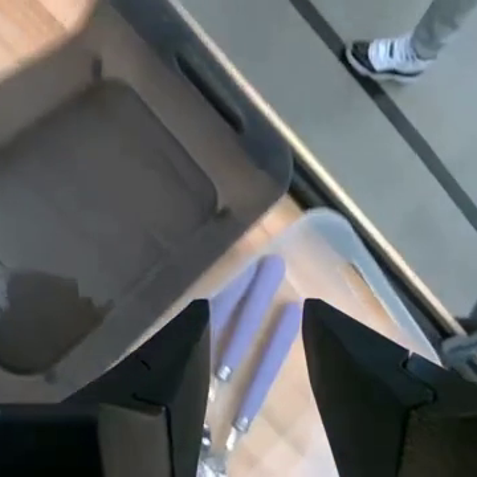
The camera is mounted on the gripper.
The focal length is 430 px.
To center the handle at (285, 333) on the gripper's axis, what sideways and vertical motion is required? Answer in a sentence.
Move the gripper 1.3 in to the right and 4.4 in down.

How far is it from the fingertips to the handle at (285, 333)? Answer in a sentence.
The handle at (285, 333) is located 8.0 in from the end effector's fingertips.

